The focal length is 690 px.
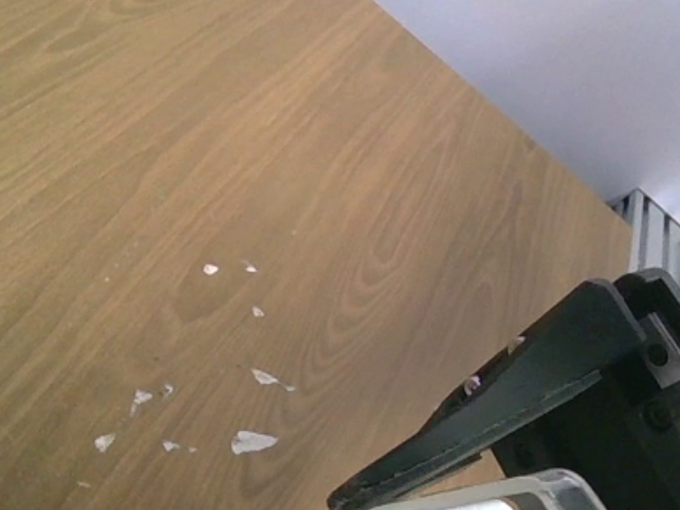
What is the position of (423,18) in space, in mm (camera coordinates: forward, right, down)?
(646, 77, -215)

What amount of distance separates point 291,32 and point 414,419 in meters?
0.29

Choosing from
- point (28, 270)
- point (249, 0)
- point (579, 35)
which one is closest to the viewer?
point (28, 270)

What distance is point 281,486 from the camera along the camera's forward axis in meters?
0.30

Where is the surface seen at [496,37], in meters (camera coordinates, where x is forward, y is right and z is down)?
(0.632, 0.143, -0.196)

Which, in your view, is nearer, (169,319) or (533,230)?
(169,319)

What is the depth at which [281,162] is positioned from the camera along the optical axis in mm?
423

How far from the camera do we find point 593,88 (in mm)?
628

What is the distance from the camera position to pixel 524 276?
1.610 feet

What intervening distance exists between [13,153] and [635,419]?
29.1cm

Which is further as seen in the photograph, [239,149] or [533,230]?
[533,230]

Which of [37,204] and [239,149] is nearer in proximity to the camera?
[37,204]

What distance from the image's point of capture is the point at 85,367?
0.29m

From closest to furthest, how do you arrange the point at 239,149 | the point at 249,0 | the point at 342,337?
the point at 342,337
the point at 239,149
the point at 249,0

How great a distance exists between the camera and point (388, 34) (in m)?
0.58

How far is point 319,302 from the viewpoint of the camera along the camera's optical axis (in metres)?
0.37

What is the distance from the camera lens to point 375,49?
55.5 centimetres

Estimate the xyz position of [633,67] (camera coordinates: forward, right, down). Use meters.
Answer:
(0.602, 0.259, -0.166)

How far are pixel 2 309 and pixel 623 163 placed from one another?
0.57 m

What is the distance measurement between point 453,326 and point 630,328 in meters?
0.27

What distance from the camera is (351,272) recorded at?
39.9cm

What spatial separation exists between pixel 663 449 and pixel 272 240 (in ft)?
0.85

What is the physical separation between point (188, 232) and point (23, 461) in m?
0.14
